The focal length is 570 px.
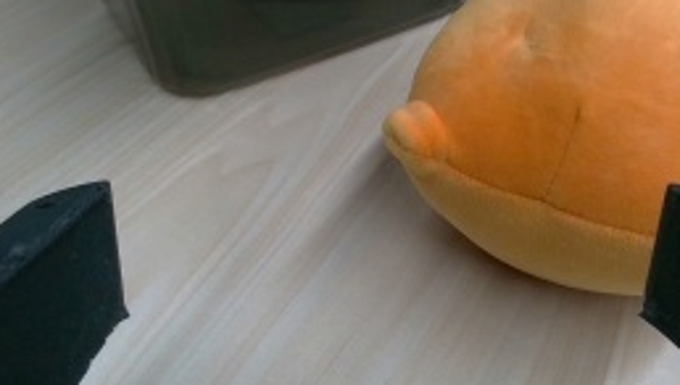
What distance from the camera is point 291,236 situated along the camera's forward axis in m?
0.225

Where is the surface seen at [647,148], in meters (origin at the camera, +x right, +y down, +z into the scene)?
(0.079, -0.011, 0.147)

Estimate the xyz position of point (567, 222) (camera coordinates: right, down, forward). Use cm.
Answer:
(6.2, 0.8, 15.7)

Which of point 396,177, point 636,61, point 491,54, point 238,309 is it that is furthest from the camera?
point 396,177

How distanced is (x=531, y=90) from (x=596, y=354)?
9.8 centimetres

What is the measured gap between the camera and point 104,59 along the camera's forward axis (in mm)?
296

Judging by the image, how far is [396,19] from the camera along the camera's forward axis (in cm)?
30.4

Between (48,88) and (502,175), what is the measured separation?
230 mm

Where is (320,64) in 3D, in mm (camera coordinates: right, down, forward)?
(-10, -67, 298)

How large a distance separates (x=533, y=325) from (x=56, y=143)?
0.703 feet

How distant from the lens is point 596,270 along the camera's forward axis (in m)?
0.166

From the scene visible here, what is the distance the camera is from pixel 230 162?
0.251 m

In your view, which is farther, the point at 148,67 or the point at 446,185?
the point at 148,67

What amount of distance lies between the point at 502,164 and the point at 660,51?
5.0 centimetres

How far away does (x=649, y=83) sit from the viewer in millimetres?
148

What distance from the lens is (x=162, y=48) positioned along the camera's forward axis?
0.256 m

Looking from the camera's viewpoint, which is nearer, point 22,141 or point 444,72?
point 444,72

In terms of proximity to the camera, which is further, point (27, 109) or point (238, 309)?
point (27, 109)

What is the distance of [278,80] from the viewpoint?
0.945ft

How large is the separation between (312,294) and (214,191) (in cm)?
6.4

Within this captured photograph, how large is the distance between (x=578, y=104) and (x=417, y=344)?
0.095m

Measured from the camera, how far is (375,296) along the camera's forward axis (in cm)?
20.9

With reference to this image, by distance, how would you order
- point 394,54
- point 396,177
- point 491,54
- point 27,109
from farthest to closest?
point 394,54
point 27,109
point 396,177
point 491,54
